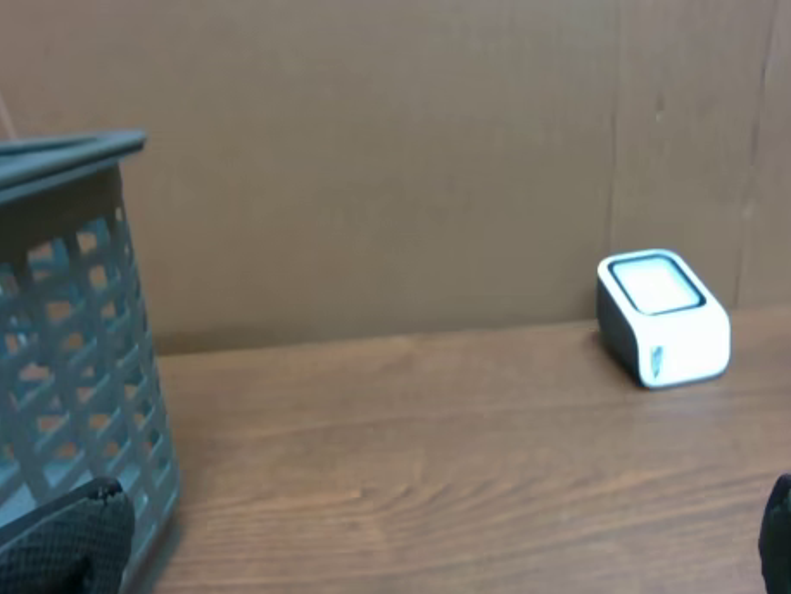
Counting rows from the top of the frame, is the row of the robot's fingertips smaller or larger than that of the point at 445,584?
The row number is smaller for the robot's fingertips.

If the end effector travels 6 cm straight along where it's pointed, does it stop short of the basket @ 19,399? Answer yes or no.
yes

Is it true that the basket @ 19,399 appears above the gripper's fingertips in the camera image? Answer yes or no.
Yes.

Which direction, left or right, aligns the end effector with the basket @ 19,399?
Hmm, left.

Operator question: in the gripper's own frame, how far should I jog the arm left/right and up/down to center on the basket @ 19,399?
You'd move 18.0 cm left and 6.9 cm down.

